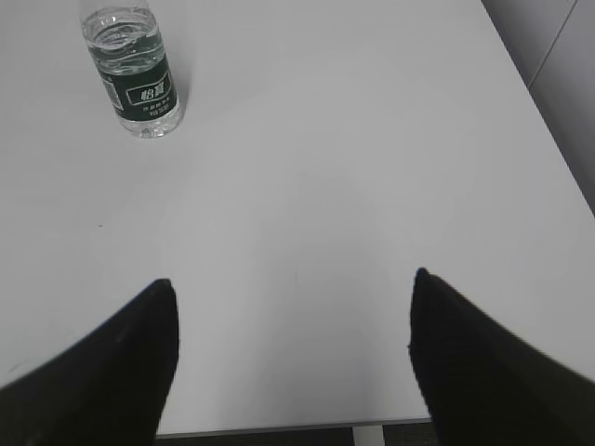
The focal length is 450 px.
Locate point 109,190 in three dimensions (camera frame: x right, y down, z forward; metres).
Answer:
(-0.171, -0.014, 0.412)

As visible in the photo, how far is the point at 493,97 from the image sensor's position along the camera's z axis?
1.637 feet

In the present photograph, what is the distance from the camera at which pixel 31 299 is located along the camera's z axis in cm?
35.0

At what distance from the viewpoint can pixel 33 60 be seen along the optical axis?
51.3 centimetres

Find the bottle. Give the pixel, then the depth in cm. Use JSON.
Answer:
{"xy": [134, 69], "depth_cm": 37.9}

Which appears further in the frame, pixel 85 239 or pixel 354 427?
pixel 85 239

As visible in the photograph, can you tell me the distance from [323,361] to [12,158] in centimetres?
34.1

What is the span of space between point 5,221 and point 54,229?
44 millimetres

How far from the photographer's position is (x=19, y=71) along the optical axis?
502mm

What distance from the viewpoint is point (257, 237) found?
0.388 meters

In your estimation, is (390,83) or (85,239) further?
(390,83)

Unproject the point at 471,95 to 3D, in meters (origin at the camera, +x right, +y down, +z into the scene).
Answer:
(0.188, -0.121, 0.500)

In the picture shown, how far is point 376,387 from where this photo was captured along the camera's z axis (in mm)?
319

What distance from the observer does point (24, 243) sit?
0.378 m

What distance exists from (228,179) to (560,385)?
37.1 cm

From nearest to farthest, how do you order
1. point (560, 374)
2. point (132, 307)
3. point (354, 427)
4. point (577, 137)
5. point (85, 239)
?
point (560, 374)
point (132, 307)
point (354, 427)
point (85, 239)
point (577, 137)

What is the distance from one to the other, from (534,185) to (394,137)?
5.37 inches

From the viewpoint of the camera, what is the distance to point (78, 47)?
529 millimetres
